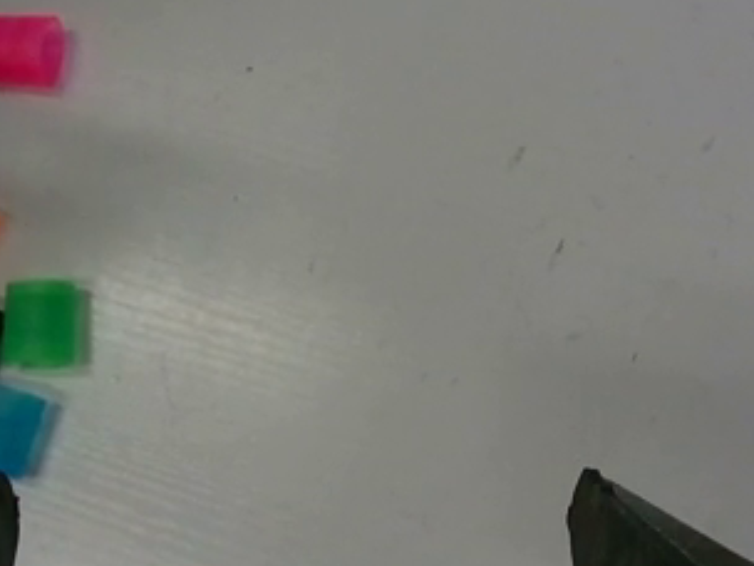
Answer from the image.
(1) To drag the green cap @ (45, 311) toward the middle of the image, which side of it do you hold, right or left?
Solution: right
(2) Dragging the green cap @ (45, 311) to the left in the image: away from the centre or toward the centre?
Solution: away from the centre
